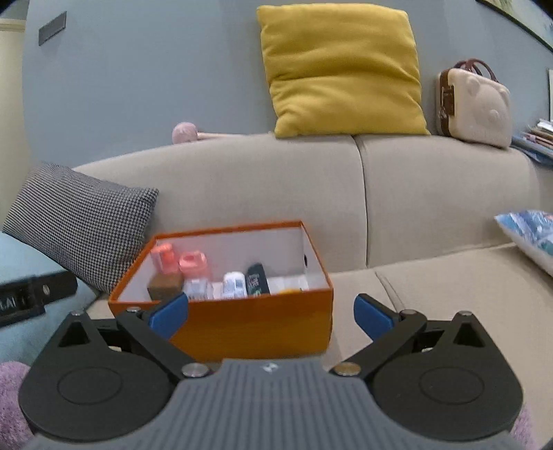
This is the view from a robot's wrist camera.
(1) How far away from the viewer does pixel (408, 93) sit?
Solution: 52.1 cm
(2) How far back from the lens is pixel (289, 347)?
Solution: 29.6 cm
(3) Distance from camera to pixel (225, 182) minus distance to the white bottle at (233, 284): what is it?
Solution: 8.2 cm
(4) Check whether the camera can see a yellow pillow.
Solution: yep
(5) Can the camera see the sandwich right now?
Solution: nope
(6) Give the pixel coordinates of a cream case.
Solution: (473, 107)
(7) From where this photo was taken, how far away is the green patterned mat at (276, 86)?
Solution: I can't see the green patterned mat here.
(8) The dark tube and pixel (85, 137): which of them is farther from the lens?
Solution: pixel (85, 137)
